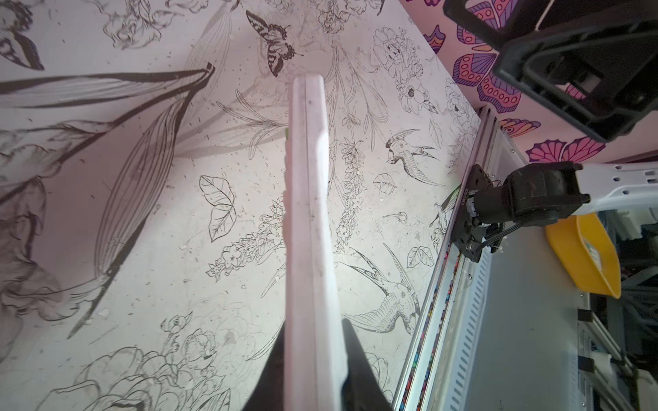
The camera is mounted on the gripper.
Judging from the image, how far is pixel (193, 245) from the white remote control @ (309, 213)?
Approximately 19.4 cm
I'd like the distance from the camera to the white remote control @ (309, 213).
Approximately 7.9 cm
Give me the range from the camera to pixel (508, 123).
Approximately 61.0 cm
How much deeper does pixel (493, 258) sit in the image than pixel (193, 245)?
Approximately 24.2 cm
